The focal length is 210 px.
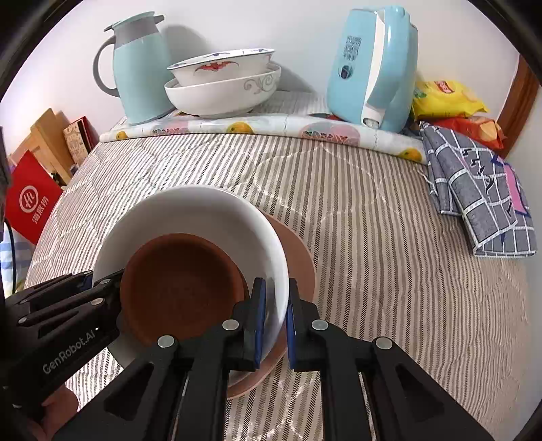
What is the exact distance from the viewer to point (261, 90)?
9.58 inches

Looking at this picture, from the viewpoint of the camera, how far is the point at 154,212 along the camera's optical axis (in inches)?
4.88

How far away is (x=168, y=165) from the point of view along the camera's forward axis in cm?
24.9

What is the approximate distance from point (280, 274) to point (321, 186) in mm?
148

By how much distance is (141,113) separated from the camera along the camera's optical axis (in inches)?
11.67

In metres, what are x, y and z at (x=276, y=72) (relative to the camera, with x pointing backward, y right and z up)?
(-0.243, 0.002, 0.234)

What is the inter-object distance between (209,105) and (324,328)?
291 millimetres

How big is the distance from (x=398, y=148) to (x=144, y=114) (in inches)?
17.50

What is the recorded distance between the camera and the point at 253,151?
0.254 metres

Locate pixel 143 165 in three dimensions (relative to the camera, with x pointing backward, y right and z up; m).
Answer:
(-0.255, -0.196, 0.098)

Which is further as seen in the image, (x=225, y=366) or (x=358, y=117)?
(x=358, y=117)

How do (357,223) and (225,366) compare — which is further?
(357,223)

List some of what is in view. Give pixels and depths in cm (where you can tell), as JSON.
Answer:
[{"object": "striped quilt", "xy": [389, 271], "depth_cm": 17.2}, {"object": "thermos", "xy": [139, 68]}, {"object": "pink plate", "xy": [298, 257], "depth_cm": 14.0}]

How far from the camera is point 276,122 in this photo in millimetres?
251

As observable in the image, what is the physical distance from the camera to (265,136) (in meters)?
0.271

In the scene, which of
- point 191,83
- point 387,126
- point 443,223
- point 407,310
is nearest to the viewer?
point 407,310

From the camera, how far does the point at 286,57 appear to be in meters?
0.308

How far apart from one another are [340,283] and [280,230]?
7.2cm
